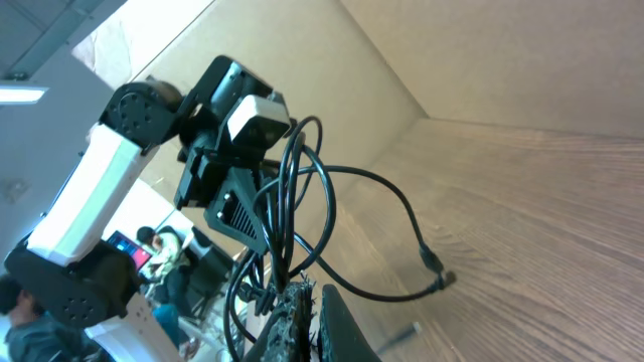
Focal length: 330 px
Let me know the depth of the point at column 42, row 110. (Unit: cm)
326.1 centimetres or so.
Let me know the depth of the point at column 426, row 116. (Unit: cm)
104.8 centimetres or so.
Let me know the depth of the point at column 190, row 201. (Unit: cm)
30.1 centimetres or so.
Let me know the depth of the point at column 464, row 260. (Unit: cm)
51.4 centimetres or so.
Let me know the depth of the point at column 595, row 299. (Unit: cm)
34.9 centimetres or so.
